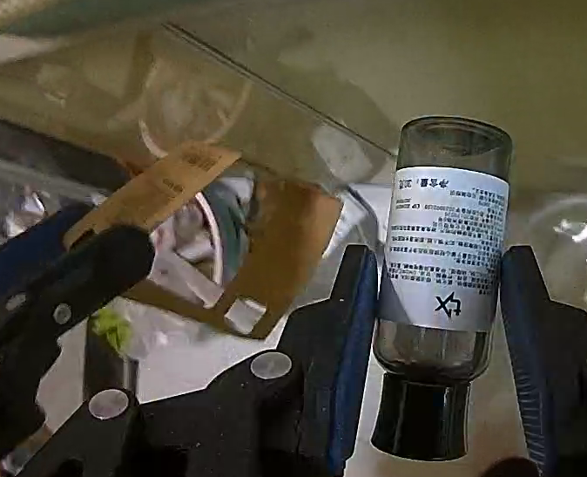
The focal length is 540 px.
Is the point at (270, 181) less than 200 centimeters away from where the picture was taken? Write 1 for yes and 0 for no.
1

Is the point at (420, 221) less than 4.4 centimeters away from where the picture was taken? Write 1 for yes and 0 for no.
0

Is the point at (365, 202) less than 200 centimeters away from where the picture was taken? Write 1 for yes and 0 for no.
1

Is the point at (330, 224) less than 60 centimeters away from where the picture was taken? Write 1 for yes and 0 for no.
0

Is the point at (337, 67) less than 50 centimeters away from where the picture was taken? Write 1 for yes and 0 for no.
1

